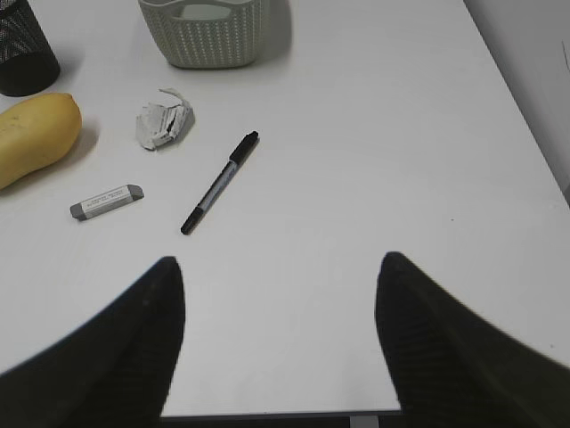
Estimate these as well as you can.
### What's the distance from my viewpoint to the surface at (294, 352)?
roughly 0.331 metres

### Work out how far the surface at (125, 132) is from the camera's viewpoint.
roughly 0.479 metres

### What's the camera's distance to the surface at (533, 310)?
roughly 0.346 metres

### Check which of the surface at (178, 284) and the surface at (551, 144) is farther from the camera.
the surface at (551, 144)

